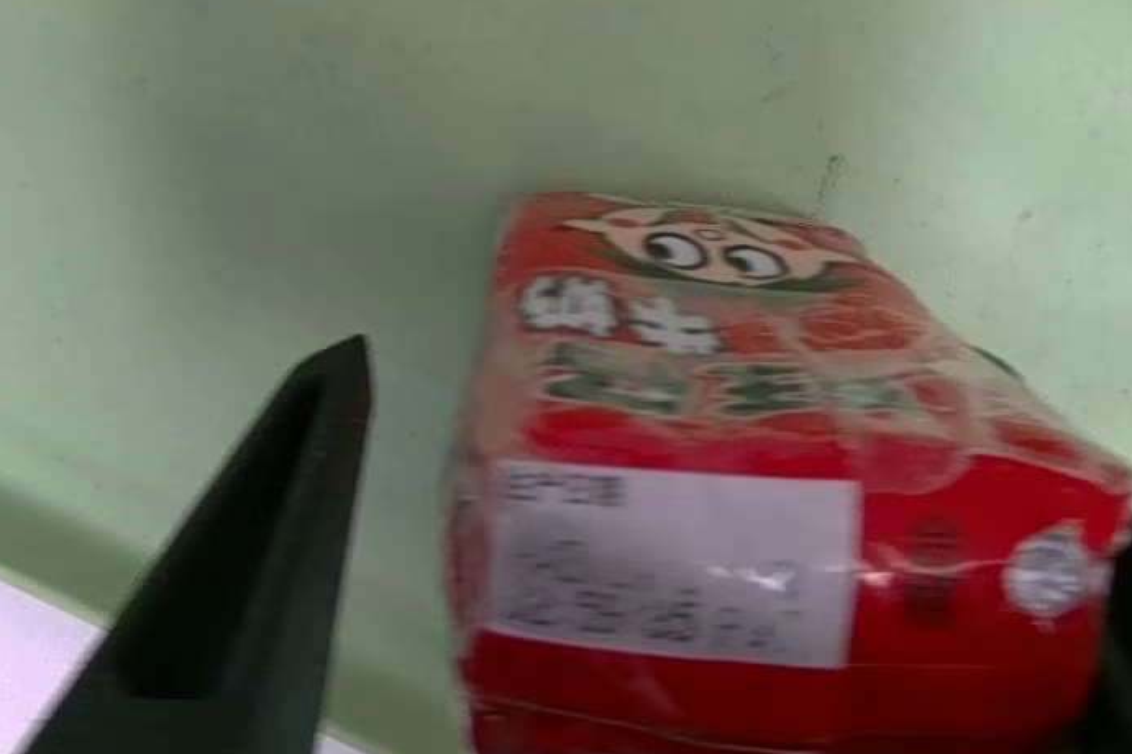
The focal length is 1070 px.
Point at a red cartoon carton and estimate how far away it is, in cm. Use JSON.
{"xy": [788, 523], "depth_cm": 7.2}
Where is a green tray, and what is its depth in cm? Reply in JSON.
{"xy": [7, 122], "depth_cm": 14.7}
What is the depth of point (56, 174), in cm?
15.0
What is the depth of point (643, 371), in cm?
8.4
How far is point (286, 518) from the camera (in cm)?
9.3
